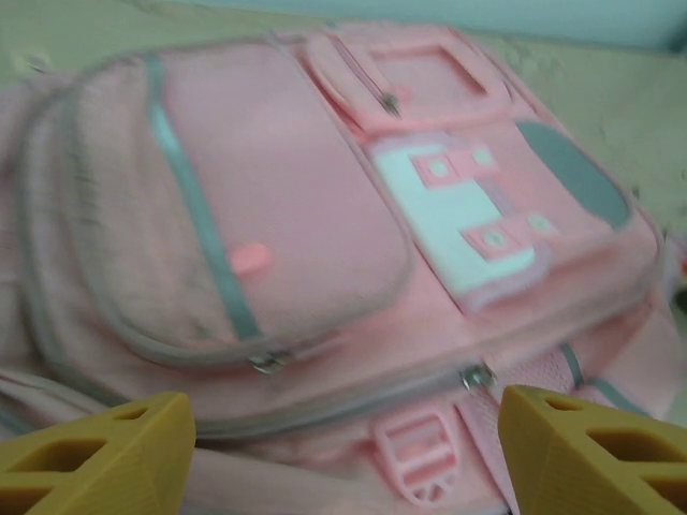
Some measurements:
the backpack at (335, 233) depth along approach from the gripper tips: 12.7 cm
